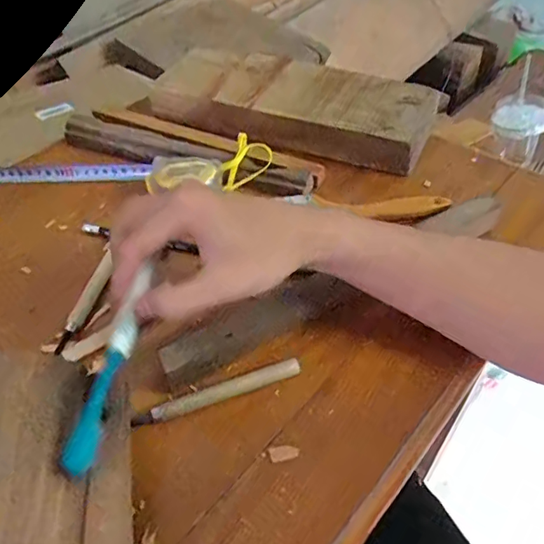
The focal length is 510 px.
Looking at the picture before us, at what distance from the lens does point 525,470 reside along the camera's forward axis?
0.85 m

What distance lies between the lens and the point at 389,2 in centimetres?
113.5

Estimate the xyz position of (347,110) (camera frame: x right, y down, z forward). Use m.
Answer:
(0.077, -0.166, 0.520)

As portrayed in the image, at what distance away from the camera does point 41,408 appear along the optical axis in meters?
0.27

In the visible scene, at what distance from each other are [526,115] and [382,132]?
1.512 ft

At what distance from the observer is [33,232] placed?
0.47 metres

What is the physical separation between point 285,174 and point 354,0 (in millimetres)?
933

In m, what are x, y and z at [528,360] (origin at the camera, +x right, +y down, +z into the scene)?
(0.174, 0.060, 0.344)

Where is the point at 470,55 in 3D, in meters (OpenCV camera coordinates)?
(0.478, -0.521, 1.219)

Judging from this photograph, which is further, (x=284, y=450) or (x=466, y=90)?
(x=466, y=90)

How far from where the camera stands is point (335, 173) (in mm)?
524

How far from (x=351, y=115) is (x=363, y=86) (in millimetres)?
56

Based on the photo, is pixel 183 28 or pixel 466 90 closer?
pixel 183 28

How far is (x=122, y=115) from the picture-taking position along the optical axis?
1.868 feet

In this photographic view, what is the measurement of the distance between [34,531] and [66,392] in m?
0.07

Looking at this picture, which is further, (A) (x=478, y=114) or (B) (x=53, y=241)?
(A) (x=478, y=114)

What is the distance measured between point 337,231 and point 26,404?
20.3 centimetres

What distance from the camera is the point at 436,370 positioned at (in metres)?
0.37

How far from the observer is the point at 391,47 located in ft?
4.17

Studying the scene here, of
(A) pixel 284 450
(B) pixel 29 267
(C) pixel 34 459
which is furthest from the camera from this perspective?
(B) pixel 29 267

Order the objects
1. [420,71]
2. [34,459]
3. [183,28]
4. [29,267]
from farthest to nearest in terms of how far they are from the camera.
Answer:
[420,71] → [183,28] → [29,267] → [34,459]

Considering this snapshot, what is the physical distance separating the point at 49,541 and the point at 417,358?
0.26m

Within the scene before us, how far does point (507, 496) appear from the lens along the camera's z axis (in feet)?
2.84
